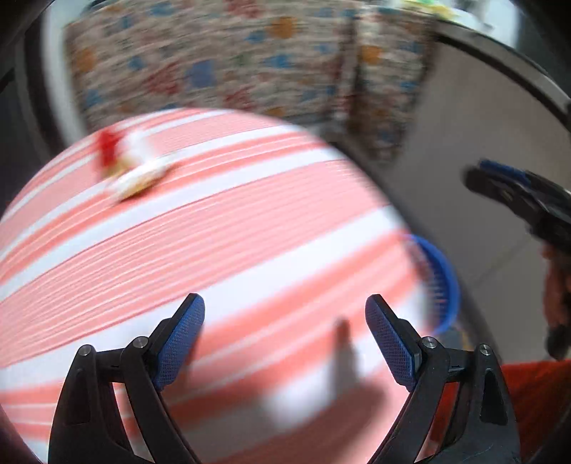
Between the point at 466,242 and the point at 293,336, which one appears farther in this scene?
the point at 466,242

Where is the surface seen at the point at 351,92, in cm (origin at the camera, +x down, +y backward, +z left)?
(-54.4, -70.2, -26.2)

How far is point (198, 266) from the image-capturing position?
14.9cm

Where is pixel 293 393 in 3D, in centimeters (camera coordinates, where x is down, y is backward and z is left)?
(9.0, -10.3, -0.6)

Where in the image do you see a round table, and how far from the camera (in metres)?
(213, 232), 0.168 metres

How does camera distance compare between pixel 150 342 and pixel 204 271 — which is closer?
pixel 150 342

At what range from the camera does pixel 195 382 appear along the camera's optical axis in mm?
101

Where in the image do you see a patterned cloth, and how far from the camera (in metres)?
(221, 61), 0.497 metres

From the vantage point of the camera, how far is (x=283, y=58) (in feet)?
1.853

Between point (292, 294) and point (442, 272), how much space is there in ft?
1.550

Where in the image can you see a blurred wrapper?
(132, 167)

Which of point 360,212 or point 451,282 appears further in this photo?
point 451,282

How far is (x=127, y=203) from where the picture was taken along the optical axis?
0.180 meters

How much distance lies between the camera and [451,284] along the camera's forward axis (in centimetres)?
42.4

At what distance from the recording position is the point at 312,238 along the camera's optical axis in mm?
173

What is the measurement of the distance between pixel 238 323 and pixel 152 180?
0.171 m

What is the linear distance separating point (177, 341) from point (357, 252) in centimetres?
13.9

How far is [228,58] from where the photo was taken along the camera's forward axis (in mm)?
499

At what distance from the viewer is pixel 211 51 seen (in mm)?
455

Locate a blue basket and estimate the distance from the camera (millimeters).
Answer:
[445,286], 437 millimeters

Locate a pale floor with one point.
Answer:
[463,150]

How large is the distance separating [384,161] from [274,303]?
2.555 feet
